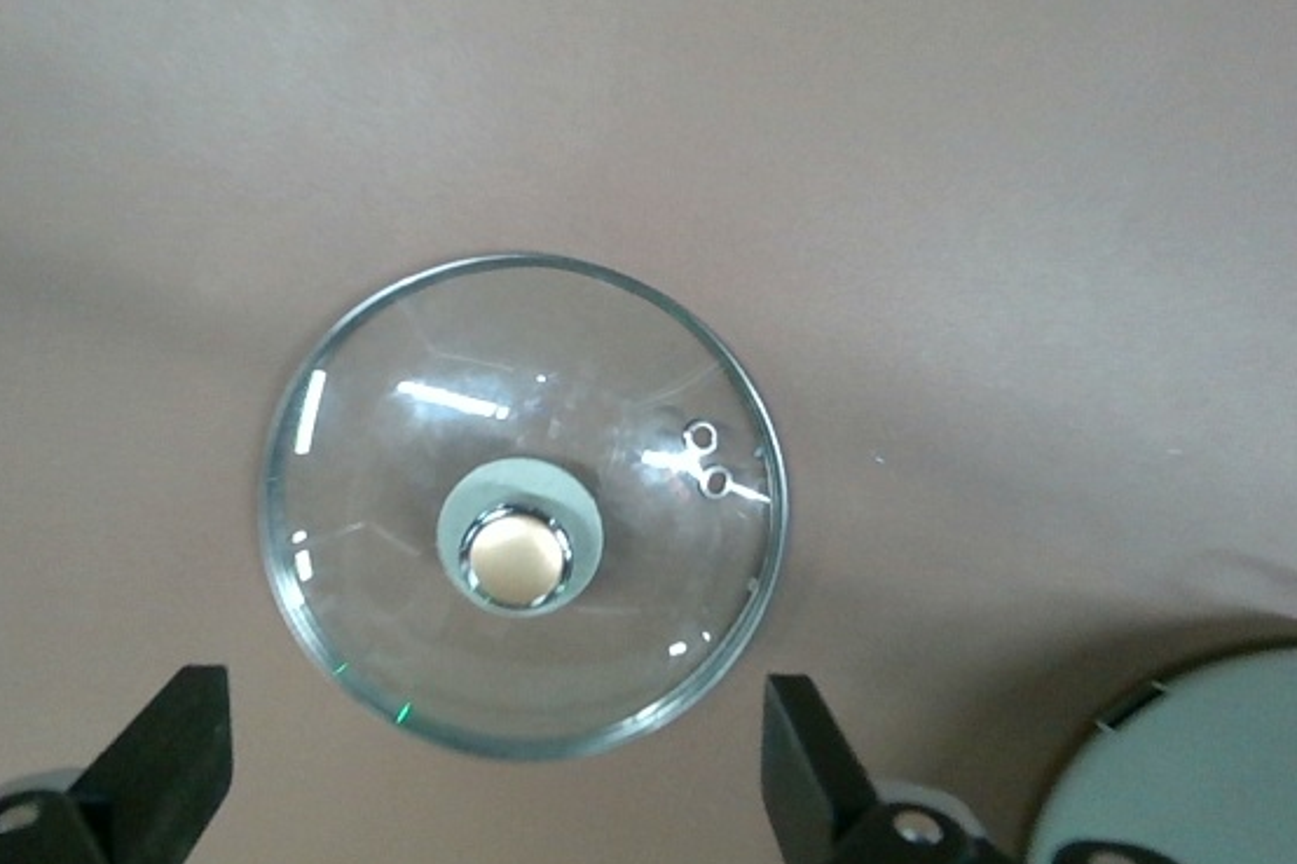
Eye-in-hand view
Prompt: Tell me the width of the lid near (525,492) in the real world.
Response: 24.1 centimeters.

